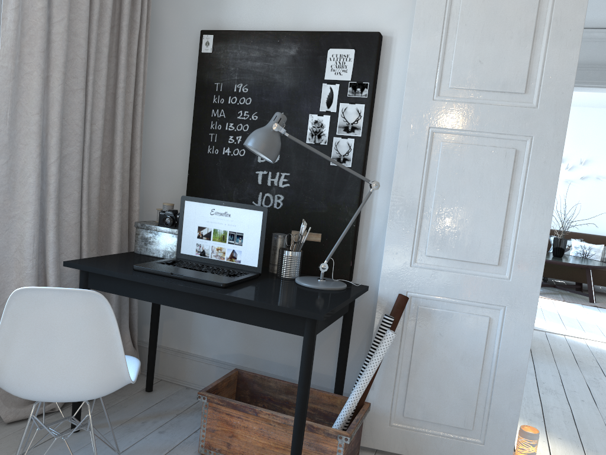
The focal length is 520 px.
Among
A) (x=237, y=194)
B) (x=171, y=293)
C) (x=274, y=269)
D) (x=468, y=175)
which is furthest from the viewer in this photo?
(x=237, y=194)

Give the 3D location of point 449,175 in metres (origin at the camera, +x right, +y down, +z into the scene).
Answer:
(0.62, -0.26, 2.24)

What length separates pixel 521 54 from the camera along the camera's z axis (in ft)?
7.01

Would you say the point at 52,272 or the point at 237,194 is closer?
the point at 52,272

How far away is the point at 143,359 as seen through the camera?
302cm

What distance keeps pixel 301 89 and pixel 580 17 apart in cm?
121

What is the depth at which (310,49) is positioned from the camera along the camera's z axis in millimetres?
2507

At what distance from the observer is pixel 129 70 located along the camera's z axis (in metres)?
2.71

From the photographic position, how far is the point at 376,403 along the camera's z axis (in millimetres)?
2390

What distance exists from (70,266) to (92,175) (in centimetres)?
55

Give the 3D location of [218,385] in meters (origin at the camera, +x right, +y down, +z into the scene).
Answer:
(-0.37, 0.65, 2.31)

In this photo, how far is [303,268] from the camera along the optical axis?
8.50ft

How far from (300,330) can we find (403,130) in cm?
98

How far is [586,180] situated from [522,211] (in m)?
7.20

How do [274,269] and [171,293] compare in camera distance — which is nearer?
[171,293]

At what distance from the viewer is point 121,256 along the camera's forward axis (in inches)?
96.0

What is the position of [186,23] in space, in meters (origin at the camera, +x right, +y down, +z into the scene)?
(-0.62, -1.14, 2.80)

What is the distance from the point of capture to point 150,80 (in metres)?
2.90

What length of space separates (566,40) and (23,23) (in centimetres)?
219

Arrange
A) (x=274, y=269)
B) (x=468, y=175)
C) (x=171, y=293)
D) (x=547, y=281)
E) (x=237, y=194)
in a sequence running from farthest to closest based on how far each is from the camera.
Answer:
1. (x=547, y=281)
2. (x=237, y=194)
3. (x=274, y=269)
4. (x=468, y=175)
5. (x=171, y=293)

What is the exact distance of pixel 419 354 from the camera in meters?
2.33

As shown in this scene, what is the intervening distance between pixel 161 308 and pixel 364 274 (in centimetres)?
120

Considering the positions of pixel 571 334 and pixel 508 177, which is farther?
pixel 571 334
